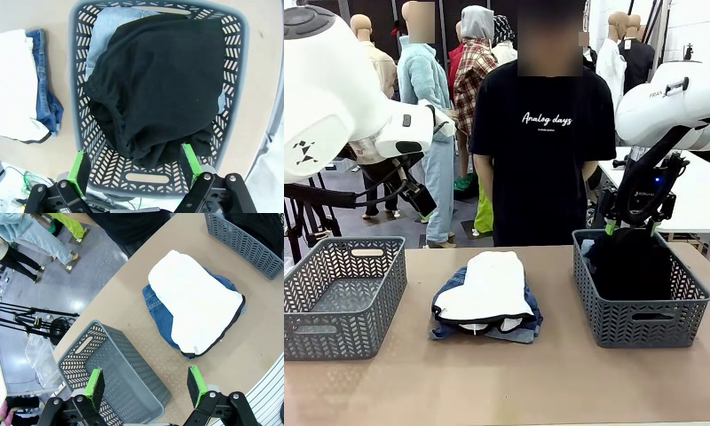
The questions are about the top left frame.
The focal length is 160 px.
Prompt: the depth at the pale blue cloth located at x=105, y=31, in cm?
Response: About 18.2 centimetres.

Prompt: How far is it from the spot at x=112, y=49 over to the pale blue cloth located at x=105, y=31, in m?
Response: About 0.041 metres.

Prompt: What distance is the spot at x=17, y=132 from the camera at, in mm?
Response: About 301 millimetres.

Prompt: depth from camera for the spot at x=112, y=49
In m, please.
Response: About 0.164 metres.

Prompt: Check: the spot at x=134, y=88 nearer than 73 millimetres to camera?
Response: No.

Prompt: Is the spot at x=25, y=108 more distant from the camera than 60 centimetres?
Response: No.

